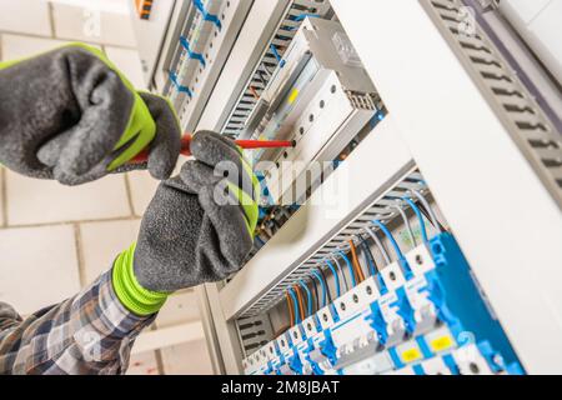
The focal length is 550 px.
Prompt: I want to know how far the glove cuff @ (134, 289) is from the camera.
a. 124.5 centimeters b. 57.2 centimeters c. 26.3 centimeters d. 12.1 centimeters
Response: b.

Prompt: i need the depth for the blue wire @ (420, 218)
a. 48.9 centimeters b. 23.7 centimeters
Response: a.

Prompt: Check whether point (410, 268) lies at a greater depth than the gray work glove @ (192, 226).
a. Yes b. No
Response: b.

